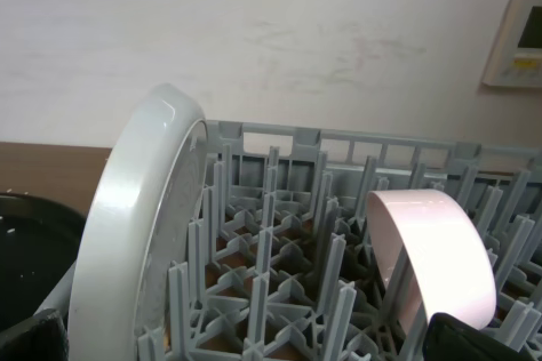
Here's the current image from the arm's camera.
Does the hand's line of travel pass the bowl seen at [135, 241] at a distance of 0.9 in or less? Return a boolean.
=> false
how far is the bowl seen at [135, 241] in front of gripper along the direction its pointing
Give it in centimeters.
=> 6.0 cm.
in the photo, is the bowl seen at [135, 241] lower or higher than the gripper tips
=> Higher.
